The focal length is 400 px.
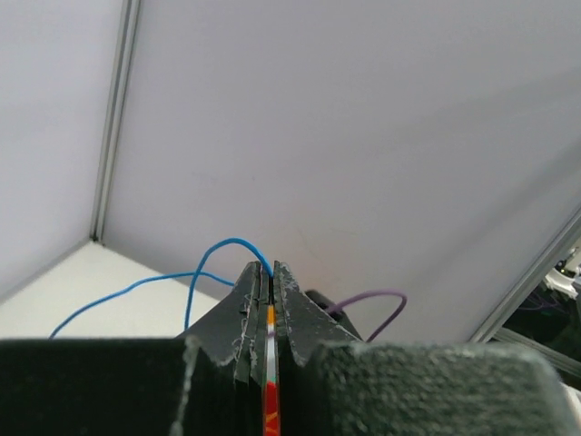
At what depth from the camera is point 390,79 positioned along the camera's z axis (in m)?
0.749

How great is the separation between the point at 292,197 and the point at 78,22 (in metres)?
0.532

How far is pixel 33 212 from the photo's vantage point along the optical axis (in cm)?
78.4

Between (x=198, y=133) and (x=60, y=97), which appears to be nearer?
(x=60, y=97)

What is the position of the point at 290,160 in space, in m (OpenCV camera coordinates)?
(-0.002, -0.125, 0.858)

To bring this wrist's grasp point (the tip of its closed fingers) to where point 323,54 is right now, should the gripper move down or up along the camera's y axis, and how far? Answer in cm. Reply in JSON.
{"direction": "up", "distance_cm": 33.0}

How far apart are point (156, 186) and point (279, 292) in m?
0.914

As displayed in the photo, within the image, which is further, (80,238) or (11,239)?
(80,238)

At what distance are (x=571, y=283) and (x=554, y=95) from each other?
1.854 m

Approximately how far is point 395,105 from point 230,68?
1.109 feet

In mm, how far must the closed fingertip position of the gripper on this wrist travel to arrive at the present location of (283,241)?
800

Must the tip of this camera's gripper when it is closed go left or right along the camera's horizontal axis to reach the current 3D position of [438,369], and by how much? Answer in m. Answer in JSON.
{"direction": "right", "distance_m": 0.019}

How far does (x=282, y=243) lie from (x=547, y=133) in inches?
22.81

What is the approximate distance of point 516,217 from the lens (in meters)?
0.811

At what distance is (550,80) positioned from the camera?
695mm

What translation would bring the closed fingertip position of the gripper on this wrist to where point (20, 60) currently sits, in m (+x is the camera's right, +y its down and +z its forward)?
(-0.422, -0.270, 0.456)

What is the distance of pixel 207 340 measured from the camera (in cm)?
7.5

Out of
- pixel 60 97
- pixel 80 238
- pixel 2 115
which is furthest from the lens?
pixel 80 238

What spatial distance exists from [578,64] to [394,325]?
0.652 m

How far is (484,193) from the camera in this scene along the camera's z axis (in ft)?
2.637

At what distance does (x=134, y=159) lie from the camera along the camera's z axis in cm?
93.6

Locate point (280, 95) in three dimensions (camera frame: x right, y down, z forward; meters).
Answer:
(-0.021, -0.248, 0.803)

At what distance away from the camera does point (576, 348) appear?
99.49 inches

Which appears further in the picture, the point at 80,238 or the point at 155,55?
the point at 80,238

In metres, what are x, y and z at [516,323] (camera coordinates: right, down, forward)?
(1.500, 0.702, 2.644)

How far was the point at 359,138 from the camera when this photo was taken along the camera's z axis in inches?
31.80

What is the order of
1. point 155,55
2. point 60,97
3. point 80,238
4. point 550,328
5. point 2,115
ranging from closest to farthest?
1. point 2,115
2. point 60,97
3. point 155,55
4. point 80,238
5. point 550,328
